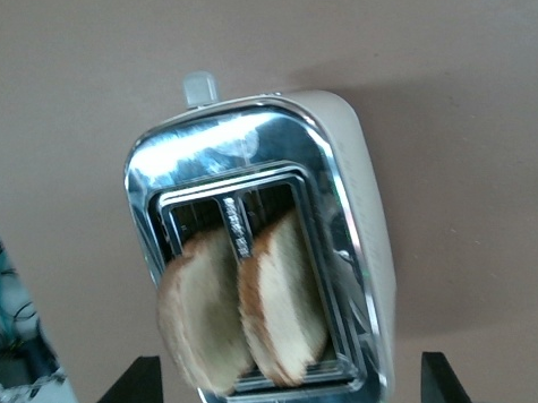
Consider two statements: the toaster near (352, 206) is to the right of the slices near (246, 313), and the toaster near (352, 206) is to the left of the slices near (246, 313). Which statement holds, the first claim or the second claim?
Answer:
The first claim
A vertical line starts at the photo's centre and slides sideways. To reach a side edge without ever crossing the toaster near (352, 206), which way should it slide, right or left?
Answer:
Left
